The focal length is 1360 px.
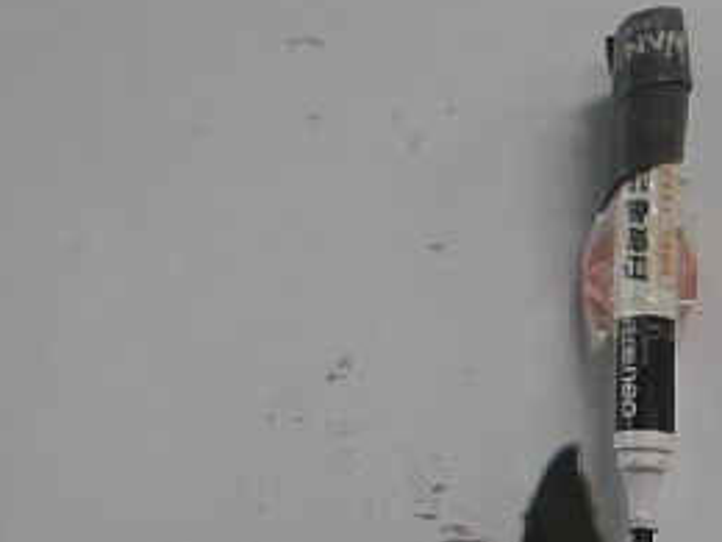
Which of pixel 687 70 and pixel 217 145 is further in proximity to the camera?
pixel 217 145

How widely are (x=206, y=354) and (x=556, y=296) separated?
91 millimetres

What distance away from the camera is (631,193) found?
12.92 inches

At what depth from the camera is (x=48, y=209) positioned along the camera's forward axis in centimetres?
37.2

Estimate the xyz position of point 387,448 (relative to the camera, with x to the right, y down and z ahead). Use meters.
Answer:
(0.007, 0.045, 0.343)

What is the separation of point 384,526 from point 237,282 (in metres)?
0.075

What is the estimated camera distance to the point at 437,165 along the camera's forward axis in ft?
1.192

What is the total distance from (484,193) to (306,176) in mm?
47

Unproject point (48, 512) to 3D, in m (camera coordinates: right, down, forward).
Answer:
(-0.077, 0.060, 0.349)

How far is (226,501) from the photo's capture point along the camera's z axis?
0.344 metres

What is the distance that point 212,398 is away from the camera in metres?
0.352

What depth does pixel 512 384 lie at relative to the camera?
344 mm

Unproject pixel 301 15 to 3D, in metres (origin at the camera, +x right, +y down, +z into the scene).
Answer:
(-0.016, -0.070, 0.380)

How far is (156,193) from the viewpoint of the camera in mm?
370

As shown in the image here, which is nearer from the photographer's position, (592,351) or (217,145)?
(592,351)

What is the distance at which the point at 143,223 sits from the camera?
0.368 meters

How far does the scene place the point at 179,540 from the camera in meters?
0.342

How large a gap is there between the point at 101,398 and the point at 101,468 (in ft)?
0.058

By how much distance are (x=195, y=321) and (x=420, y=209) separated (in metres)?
0.065

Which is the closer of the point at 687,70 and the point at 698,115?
the point at 687,70

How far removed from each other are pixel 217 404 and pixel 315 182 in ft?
0.210
